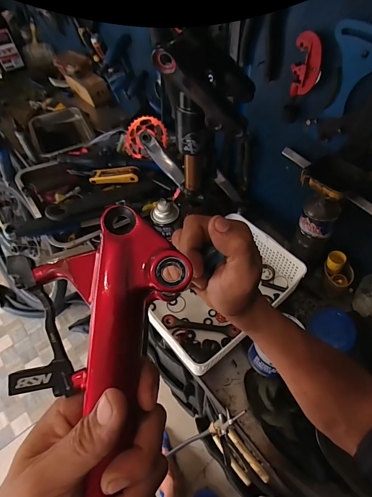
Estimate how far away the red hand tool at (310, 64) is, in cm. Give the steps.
Edges: (308, 30), (303, 95)
Physical span parallel to the image plane ≈ 11.5 cm
Span in the image = sqrt((308 - 303)^2 + (95 - 30)^2) = 65 px
Focal length ≈ 290 px
Depth = focal length * physical span / span in the image = 290 * 11.5 / 65 = 51.3 cm
